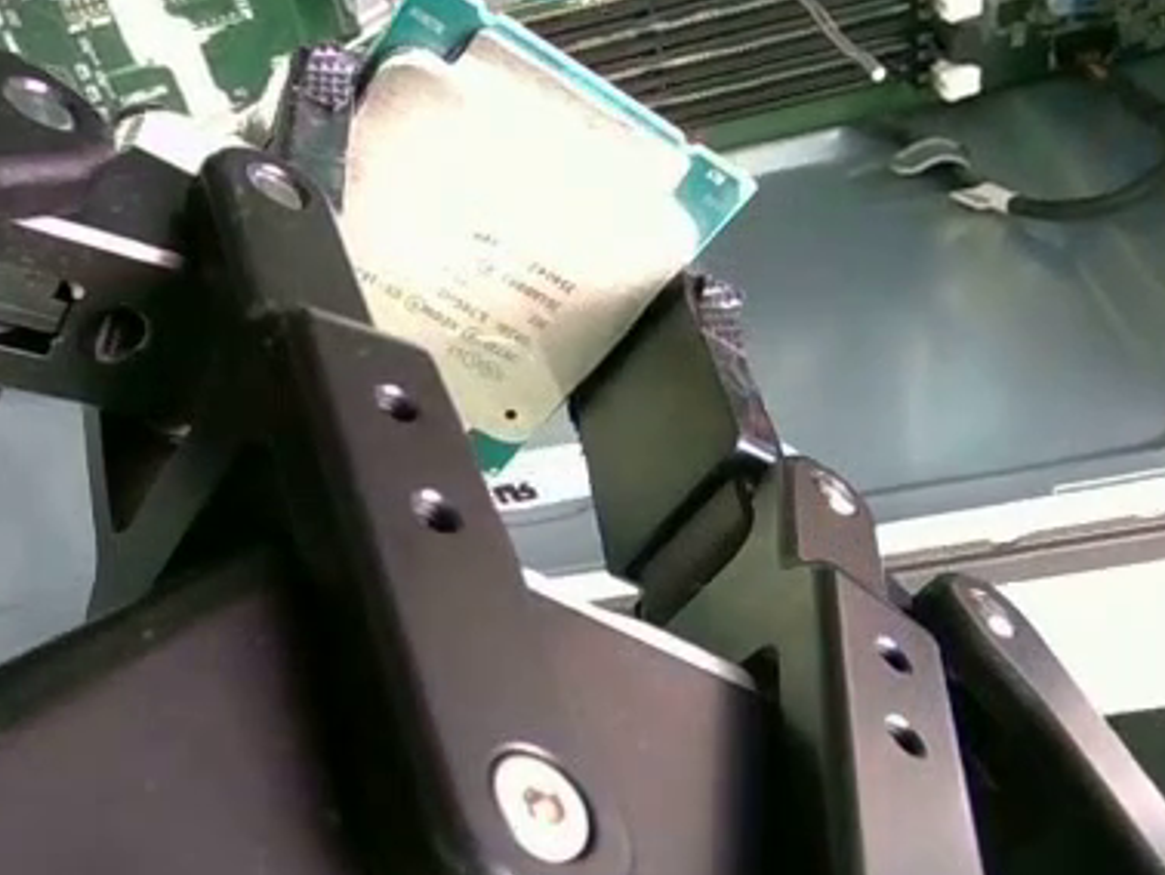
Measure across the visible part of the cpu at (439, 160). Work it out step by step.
Physical span ~ 5.2 cm
Endpoints: (320, 52), (628, 332)
Apparent span = sqrt((628 - 320)**2 + (332 - 52)**2) = 416 px
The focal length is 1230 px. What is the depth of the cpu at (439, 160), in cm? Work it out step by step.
Depth = focal length * physical span / apparent span = 1230 * 5.2 / 416 = 15.4 cm
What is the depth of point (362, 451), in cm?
8.4
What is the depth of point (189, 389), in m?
0.117
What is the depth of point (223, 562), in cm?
8.3
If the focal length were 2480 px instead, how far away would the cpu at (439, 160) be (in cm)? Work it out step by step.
Depth = focal length * physical span / apparent span = 2480 * 5.2 / 416 = 31.0 cm
